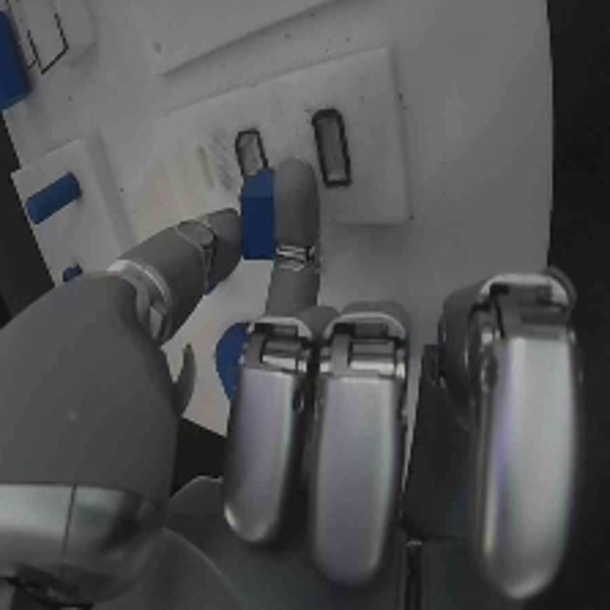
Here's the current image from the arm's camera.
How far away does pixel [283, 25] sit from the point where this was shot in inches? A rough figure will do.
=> 5 inches
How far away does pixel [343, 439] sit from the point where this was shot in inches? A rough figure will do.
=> 3 inches
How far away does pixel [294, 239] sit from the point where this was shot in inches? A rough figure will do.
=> 5 inches
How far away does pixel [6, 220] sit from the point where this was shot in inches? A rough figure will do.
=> 14 inches
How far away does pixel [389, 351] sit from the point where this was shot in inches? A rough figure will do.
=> 3 inches
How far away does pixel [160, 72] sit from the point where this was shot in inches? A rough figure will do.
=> 6 inches
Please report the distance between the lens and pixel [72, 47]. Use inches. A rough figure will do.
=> 6 inches
